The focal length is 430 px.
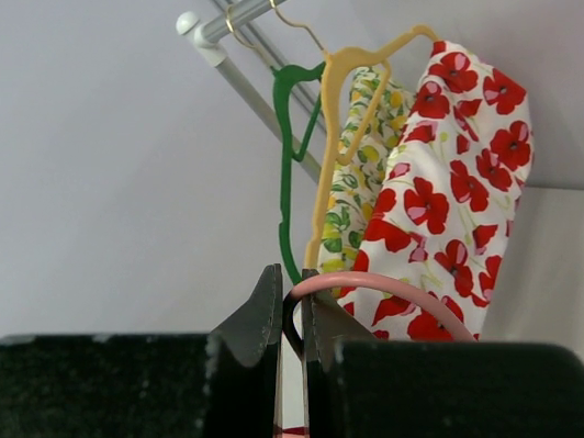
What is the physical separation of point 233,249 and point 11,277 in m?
0.386

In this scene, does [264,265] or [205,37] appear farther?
[264,265]

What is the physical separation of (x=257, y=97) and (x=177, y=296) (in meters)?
0.475

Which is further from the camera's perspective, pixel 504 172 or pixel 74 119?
pixel 74 119

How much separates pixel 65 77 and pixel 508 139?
2.132 feet

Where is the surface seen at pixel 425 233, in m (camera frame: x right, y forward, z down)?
(0.128, 0.423, 0.012)

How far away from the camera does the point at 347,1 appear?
62.6 centimetres

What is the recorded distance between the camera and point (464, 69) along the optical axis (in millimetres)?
492

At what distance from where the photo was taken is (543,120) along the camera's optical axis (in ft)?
2.015

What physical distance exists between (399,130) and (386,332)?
28.7 centimetres

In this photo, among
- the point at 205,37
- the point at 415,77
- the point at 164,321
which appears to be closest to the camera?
the point at 205,37

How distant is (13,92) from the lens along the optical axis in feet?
2.103

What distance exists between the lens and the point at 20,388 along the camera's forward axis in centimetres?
3.8

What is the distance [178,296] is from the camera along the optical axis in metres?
0.854

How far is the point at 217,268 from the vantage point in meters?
0.888

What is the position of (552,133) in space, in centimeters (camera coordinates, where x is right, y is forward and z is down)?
(38.1, 62.7, -12.6)

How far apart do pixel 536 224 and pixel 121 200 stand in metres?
0.693

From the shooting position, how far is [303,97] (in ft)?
2.979

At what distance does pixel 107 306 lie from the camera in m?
0.781

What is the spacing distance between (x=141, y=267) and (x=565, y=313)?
68.7 cm

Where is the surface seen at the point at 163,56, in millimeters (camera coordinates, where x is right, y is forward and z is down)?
(-228, 748, -287)

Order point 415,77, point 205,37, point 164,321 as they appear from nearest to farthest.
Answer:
point 205,37
point 415,77
point 164,321

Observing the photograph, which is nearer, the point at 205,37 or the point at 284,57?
the point at 205,37
